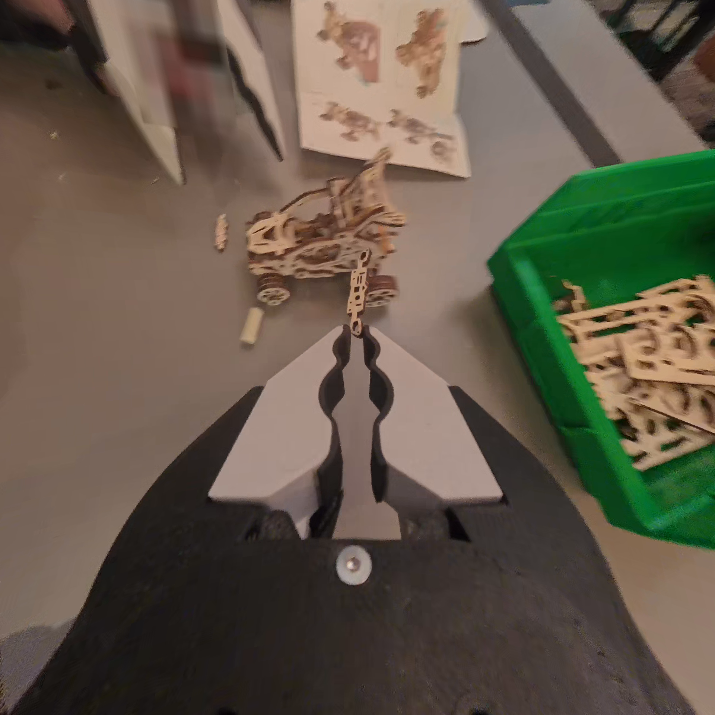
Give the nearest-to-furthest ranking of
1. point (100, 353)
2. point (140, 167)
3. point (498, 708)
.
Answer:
point (498, 708)
point (100, 353)
point (140, 167)

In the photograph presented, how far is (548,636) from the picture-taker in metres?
0.04

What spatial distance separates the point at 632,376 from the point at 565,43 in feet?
1.52

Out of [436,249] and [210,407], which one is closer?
[210,407]

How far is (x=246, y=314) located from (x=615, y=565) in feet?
1.06

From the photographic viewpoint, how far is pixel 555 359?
0.20 m

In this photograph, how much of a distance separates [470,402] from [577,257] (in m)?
0.26

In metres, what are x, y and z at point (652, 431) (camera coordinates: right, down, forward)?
(0.232, 0.058, 0.236)

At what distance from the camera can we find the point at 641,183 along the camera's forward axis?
0.20m

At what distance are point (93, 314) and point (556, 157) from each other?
1.509ft

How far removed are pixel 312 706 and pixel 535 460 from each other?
0.06 metres

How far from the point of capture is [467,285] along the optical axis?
0.26 metres

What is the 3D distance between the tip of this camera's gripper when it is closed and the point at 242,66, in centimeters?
21.3

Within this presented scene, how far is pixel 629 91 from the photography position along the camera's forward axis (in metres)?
0.39

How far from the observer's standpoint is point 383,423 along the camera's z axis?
3.20 inches

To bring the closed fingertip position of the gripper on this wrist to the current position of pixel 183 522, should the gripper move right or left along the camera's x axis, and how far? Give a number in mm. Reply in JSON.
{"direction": "left", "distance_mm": 34}

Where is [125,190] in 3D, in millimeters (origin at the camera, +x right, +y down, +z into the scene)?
(-186, -133, 240)

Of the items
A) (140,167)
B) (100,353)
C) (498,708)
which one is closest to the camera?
(498,708)

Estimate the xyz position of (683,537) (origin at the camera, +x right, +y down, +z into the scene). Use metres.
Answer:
(0.173, 0.096, 0.160)

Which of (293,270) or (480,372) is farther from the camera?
(480,372)

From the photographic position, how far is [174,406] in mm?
200

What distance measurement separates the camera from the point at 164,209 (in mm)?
241

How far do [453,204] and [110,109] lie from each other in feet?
1.03

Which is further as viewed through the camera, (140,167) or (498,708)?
(140,167)

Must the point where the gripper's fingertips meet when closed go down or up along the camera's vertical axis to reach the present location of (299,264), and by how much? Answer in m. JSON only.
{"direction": "up", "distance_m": 0.051}

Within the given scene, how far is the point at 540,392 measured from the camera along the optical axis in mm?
244

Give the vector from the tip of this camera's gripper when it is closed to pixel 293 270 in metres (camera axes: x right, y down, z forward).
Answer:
(-0.047, -0.048, 0.065)
